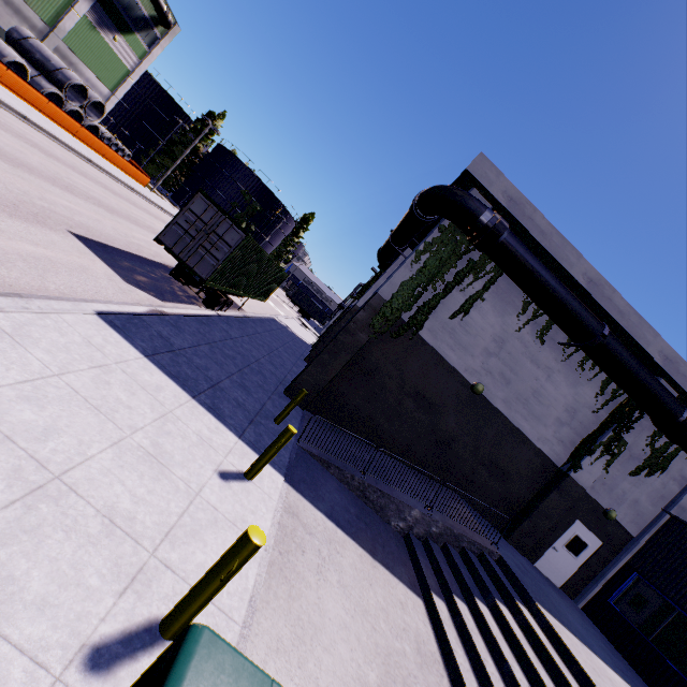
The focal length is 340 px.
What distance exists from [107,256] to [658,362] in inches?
755

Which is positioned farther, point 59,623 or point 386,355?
point 386,355

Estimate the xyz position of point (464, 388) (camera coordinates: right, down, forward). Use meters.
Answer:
(4.60, 1.70, 13.09)

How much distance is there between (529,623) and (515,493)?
6546 millimetres

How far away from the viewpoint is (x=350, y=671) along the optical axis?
4.39m

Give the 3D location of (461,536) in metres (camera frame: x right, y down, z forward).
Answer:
(3.35, 5.50, 9.80)

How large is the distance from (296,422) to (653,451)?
540 inches

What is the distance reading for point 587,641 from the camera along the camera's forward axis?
916 cm

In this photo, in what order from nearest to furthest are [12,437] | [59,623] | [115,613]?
[59,623], [115,613], [12,437]

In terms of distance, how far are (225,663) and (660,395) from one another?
15.0 meters

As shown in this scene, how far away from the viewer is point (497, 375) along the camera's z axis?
516 inches

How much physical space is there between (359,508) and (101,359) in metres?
6.87

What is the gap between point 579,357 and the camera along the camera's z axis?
520 inches

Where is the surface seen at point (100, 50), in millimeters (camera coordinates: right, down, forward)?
(-22827, -27463, 32250)

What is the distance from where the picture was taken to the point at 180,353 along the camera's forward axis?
27.4ft

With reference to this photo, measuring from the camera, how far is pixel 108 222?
14.5 metres

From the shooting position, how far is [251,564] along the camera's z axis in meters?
4.54

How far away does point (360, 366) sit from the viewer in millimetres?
12875

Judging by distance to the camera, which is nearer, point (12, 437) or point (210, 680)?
point (210, 680)

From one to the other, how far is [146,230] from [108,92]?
95.1 feet

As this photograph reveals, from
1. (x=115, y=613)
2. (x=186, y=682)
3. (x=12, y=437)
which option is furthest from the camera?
(x=12, y=437)

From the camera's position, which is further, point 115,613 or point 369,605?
point 369,605

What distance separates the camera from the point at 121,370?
5895 mm
